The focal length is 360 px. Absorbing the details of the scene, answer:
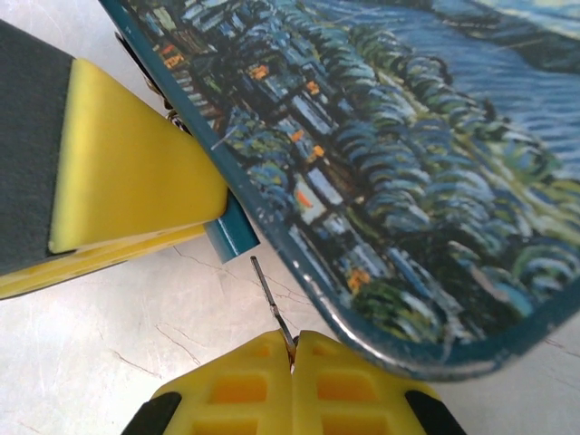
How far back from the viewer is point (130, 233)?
0.07 metres

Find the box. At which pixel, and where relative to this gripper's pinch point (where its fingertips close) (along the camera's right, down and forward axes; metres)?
[408, 135], offset (0.020, -0.049, -0.032)

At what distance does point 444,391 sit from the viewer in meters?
0.11

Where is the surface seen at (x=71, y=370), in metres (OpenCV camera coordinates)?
(-0.095, 0.067, 0.155)

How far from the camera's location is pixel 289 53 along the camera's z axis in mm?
69

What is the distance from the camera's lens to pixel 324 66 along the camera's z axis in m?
0.07

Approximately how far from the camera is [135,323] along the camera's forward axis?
153 millimetres

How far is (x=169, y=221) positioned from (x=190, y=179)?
0.01 metres

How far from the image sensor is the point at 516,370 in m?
0.11

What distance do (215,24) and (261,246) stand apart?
0.291 feet

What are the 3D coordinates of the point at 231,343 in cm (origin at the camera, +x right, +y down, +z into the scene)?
(-2.1, 4.9, 13.8)

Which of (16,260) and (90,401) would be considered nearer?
(16,260)

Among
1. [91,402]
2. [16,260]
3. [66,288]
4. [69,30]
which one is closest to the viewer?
[16,260]

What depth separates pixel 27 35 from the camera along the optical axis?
0.206 feet

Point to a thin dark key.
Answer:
[269, 294]

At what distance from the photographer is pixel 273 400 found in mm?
61

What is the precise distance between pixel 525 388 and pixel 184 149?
119 millimetres

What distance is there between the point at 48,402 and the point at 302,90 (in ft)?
0.57

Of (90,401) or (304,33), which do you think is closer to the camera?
(304,33)
